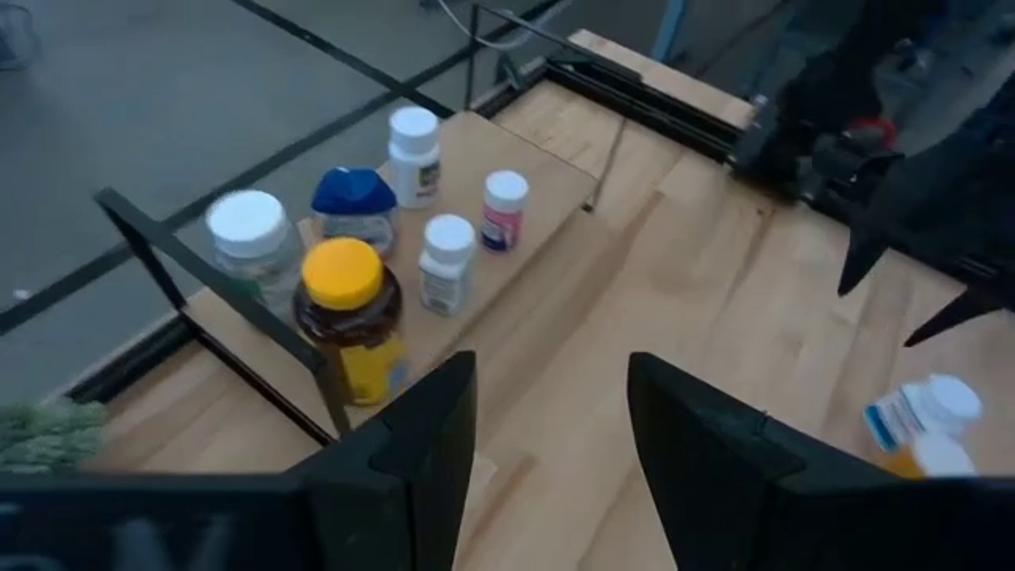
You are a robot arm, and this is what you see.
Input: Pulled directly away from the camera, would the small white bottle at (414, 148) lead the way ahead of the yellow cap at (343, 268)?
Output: yes
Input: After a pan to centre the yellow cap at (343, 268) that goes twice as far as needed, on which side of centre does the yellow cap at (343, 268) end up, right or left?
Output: right
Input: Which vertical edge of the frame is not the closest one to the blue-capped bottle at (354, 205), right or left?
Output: right
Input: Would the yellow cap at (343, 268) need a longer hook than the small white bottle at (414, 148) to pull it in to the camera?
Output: no
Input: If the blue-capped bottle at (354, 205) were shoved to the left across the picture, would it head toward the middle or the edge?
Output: the edge
